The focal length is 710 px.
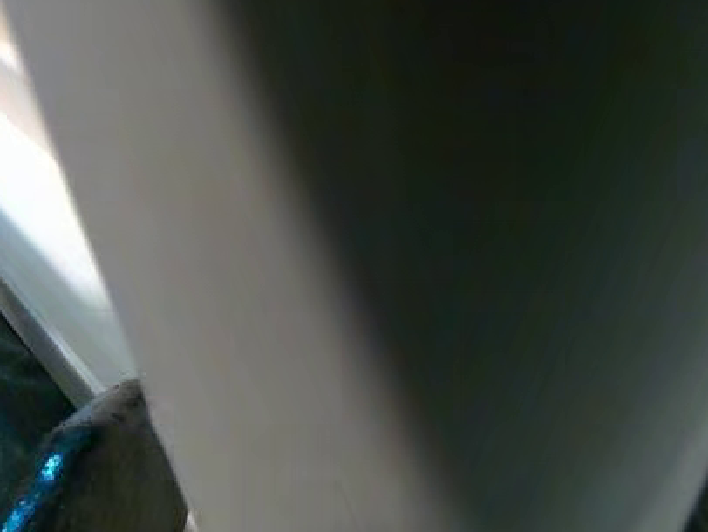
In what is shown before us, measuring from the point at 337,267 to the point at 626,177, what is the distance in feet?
0.063

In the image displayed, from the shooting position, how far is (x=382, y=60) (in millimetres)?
39

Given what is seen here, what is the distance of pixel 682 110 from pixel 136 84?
3.7 centimetres

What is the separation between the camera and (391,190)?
0.143 feet

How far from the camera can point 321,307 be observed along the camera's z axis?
0.049 meters

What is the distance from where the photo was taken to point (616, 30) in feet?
0.131

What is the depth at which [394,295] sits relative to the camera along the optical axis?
0.047 meters

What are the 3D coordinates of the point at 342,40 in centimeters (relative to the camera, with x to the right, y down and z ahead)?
(-0.1, -1.2, 3.9)

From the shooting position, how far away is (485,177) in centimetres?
4.3

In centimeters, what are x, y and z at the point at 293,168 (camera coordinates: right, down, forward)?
(-0.4, -0.6, 4.4)

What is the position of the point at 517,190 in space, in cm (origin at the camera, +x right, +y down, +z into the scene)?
(1.0, -0.5, 4.3)

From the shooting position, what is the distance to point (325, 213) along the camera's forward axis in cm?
4.5

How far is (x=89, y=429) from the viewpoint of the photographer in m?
0.070

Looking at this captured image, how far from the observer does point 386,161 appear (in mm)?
43

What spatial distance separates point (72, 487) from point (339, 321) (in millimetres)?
34
